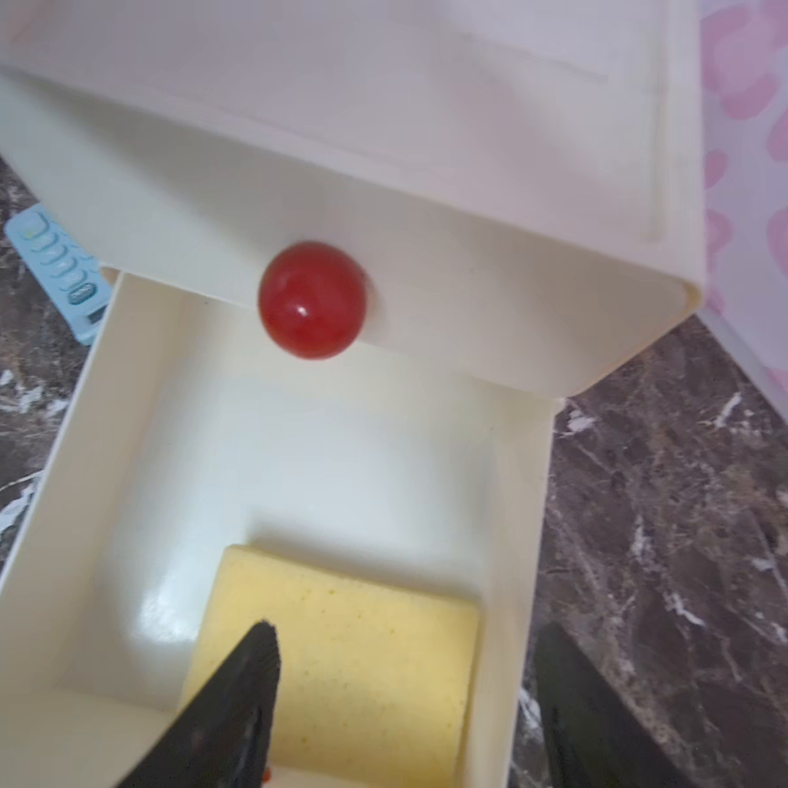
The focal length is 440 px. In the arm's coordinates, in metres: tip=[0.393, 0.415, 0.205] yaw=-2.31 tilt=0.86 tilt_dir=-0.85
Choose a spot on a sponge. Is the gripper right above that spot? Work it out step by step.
Sponge: at (359, 655)
Where the gripper would land: (372, 618)
Gap right in the image ≈ -0.005 m
Gap up in the image ≈ -0.014 m
Image right, in the arm's axes = (cos(yaw), sin(yaw)) = (cos(-2.31), sin(-2.31)) = (-0.674, -0.739)
Image up, in the arm's axes = (-sin(yaw), cos(yaw)) = (0.739, -0.674)
Move = gap right * image right + gap up * image up = -0.005 * (-0.674, -0.739) + (-0.014) * (0.739, -0.674) = (-0.007, 0.013) m
Target = tip + move = (0.393, 0.415) + (-0.007, 0.013) = (0.386, 0.428) m
Length of the move = sqrt((-0.007)^2 + 0.013^2) = 0.015 m
Lined up (within 0.02 m)? 0.015 < 0.02, so yes
